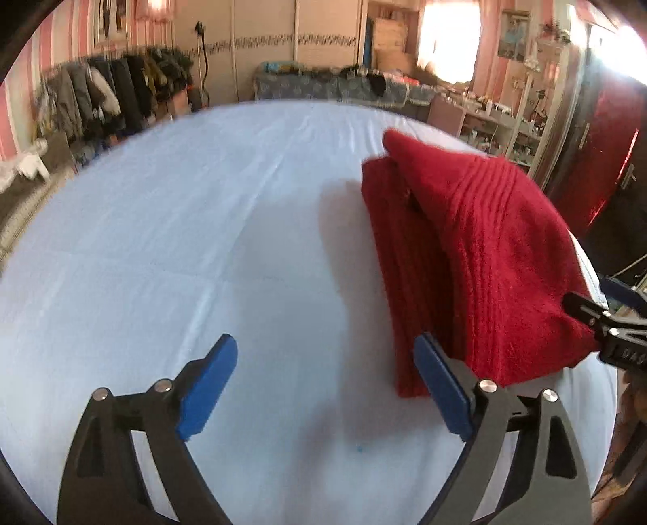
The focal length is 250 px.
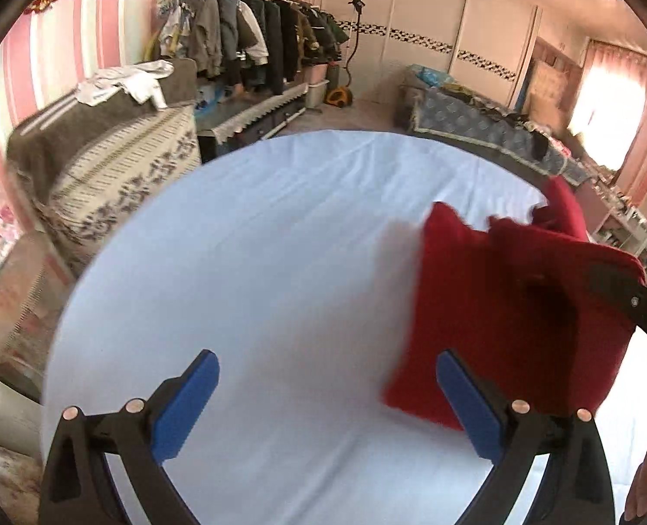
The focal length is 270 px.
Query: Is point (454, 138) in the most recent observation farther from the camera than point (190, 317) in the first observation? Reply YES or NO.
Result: YES
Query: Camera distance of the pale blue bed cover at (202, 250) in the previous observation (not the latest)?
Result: 8.1 inches
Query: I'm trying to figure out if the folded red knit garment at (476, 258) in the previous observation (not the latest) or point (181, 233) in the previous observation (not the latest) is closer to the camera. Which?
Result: the folded red knit garment at (476, 258) in the previous observation (not the latest)
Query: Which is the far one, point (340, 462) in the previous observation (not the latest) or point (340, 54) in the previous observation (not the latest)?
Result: point (340, 54) in the previous observation (not the latest)
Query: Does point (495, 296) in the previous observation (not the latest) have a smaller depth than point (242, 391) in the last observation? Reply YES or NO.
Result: YES
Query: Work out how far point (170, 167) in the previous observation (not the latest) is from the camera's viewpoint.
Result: 12.8 inches
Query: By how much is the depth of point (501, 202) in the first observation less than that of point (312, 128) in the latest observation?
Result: 90.2 inches
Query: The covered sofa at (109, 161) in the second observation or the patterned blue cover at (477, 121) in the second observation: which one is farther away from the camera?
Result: the patterned blue cover
